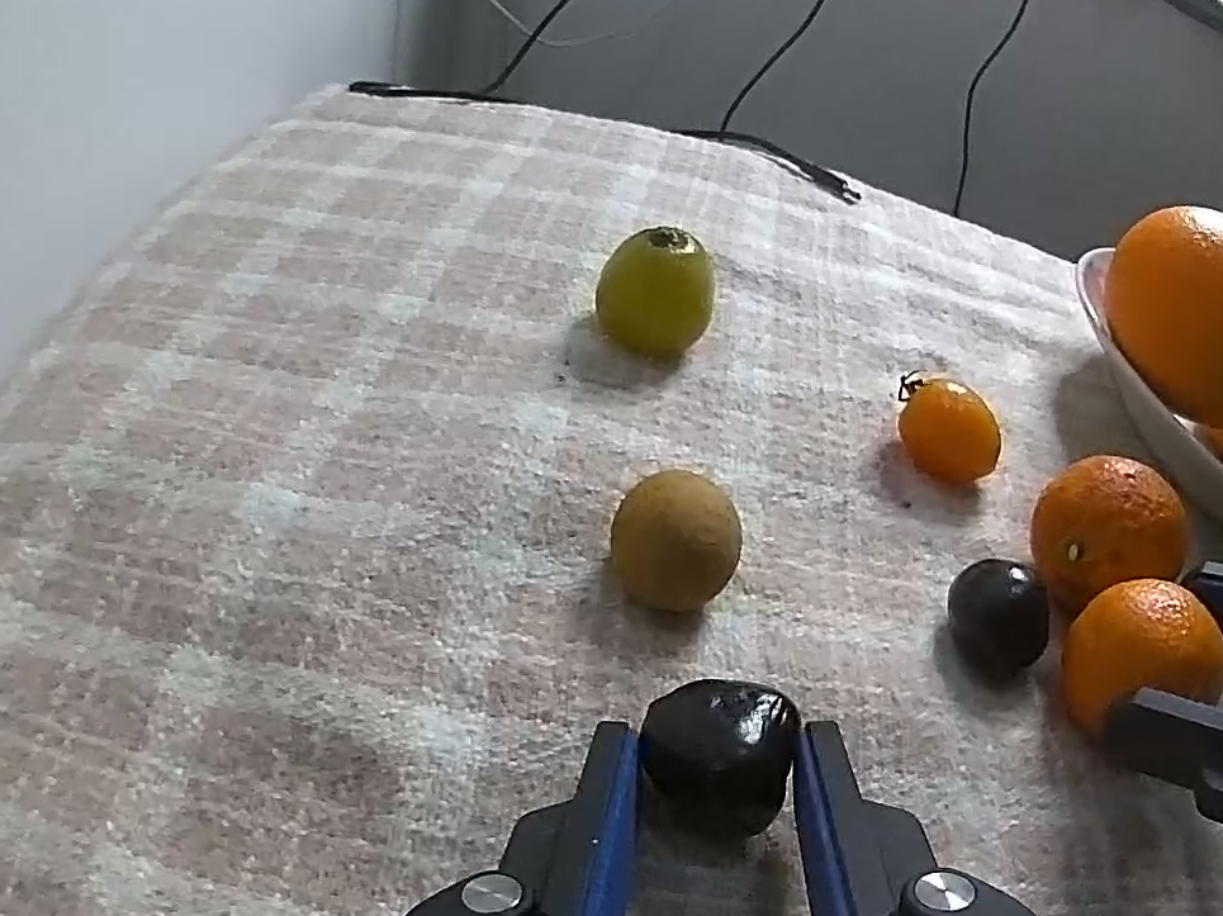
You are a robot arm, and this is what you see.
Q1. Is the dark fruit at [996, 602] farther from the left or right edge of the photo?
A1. left

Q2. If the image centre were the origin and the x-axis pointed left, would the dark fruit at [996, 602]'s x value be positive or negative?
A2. negative

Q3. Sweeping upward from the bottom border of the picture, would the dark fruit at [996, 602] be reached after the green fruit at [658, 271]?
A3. no

